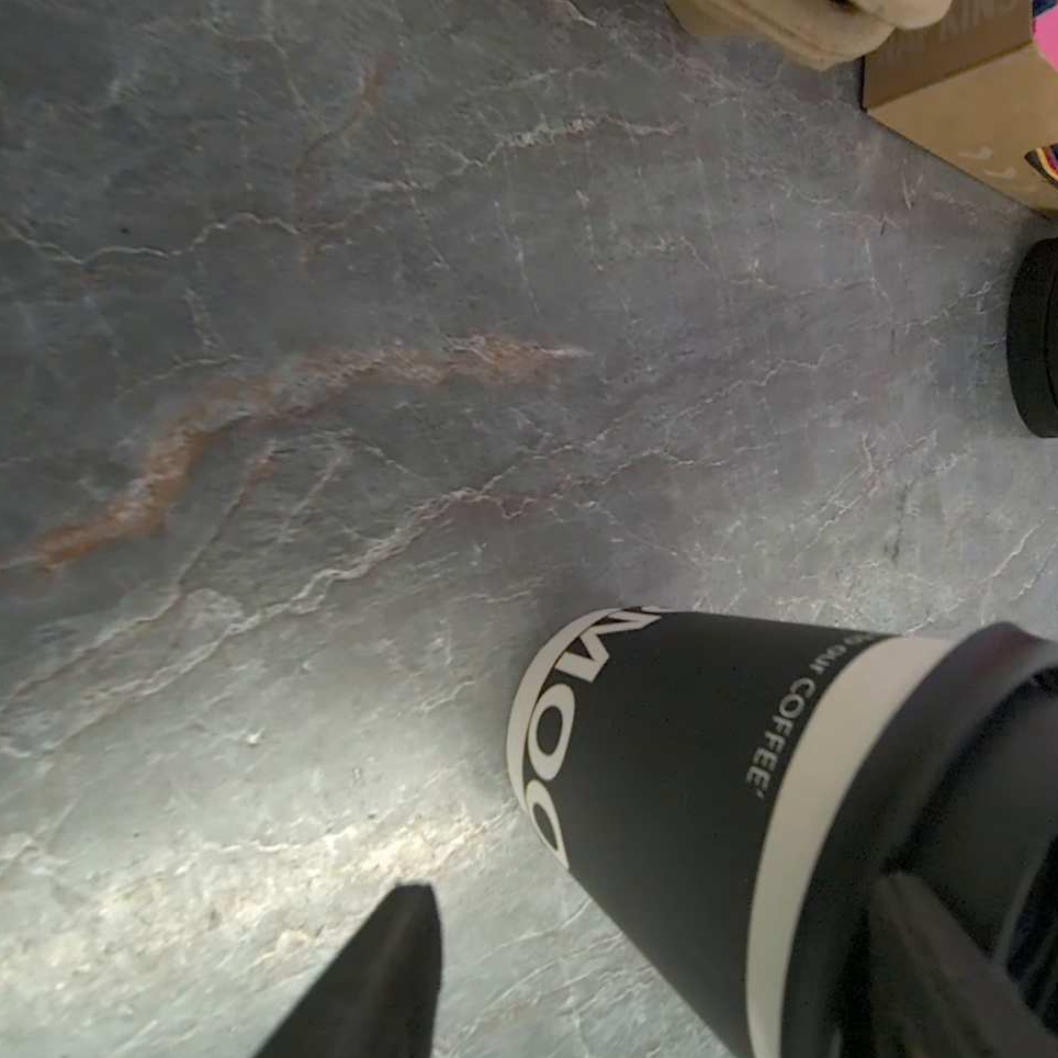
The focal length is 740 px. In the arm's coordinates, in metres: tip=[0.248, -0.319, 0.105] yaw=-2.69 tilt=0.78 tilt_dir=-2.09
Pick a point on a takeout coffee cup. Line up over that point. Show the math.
Takeout coffee cup: pixel (666, 792)
Spot straight below the gripper: (365, 730)
Error right in the picture ~ 0.029 m
Error up in the picture ~ 0.000 m
Picture right, in the arm's axes = (cos(yaw), sin(yaw)) = (cos(-2.69), sin(-2.69)) = (-0.900, -0.436)
Picture up, in the arm's axes = (-sin(yaw), cos(yaw)) = (0.436, -0.900)
Move = error right * picture right + error up * picture up = 0.029 * (-0.900, -0.436) + 0.000 * (0.436, -0.900) = (-0.026, -0.013) m
New position = tip + move = (0.248, -0.319) + (-0.026, -0.013) = (0.222, -0.332) m
Distance to move = sqrt((-0.026)**2 + (-0.013)**2) = 0.029 m
Lined up before moving (within 0.02 m)? 0.029 >= 0.02, so no
